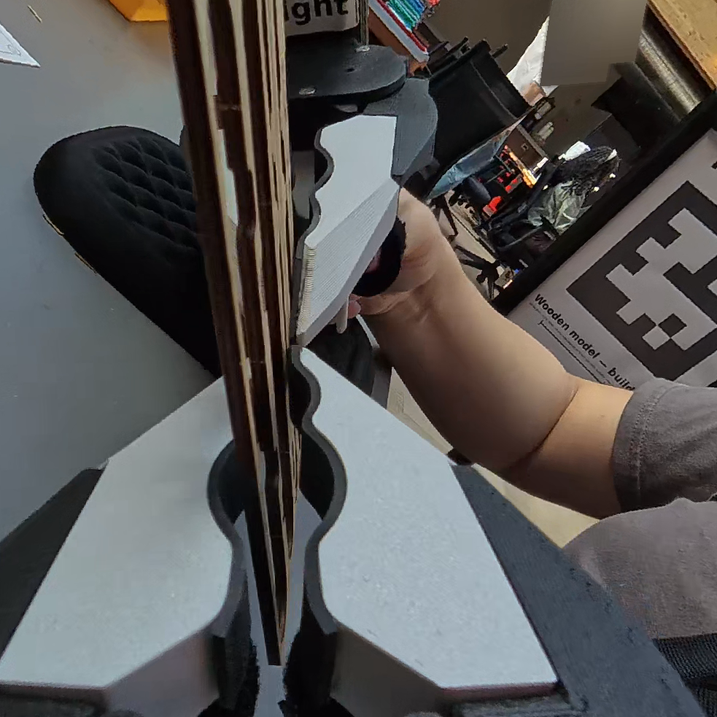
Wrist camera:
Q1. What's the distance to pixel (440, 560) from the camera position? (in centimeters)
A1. 7.9 centimeters

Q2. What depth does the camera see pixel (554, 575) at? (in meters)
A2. 0.078 meters

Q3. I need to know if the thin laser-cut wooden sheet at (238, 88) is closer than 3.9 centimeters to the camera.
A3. no

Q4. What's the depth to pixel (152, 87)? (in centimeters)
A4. 39.0 centimeters

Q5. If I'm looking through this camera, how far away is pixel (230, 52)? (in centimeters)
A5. 7.0 centimeters

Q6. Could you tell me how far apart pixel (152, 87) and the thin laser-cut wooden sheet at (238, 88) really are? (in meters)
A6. 0.368 meters

